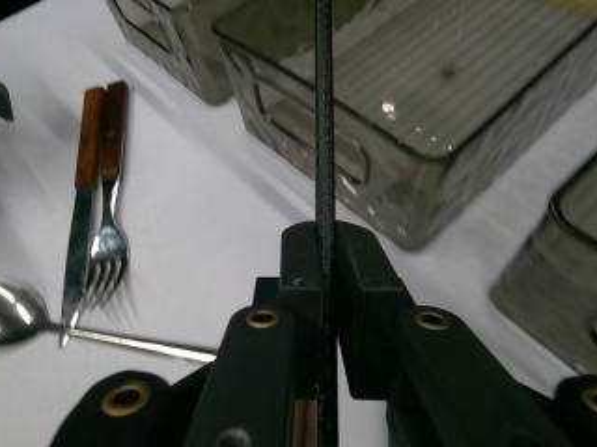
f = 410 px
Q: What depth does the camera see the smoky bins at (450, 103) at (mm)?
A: 271 mm
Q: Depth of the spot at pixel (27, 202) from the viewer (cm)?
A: 27.5 cm
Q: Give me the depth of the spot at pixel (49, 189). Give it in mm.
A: 279 mm
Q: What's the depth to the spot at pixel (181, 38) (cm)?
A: 25.6 cm
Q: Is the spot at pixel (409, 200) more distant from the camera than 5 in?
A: Yes
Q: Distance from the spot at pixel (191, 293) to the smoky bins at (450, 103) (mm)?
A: 205 mm
